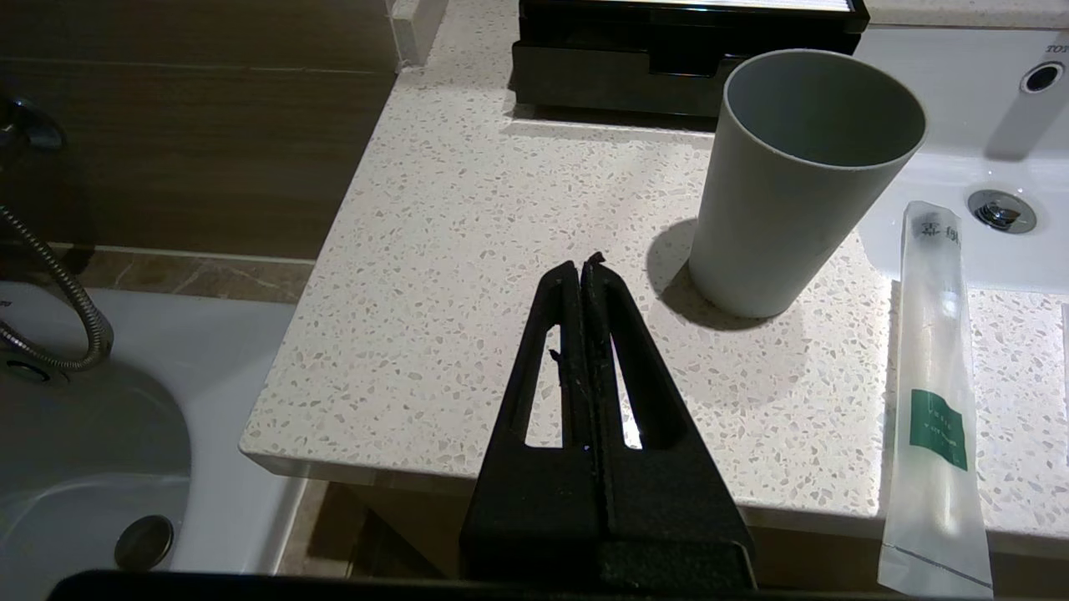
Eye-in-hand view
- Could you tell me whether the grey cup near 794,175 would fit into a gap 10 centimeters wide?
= Yes
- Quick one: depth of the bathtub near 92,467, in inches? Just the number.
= 22.5
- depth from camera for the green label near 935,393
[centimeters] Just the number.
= 24.3
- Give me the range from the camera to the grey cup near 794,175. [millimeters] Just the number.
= 214
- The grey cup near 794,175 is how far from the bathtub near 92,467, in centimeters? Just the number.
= 70.8
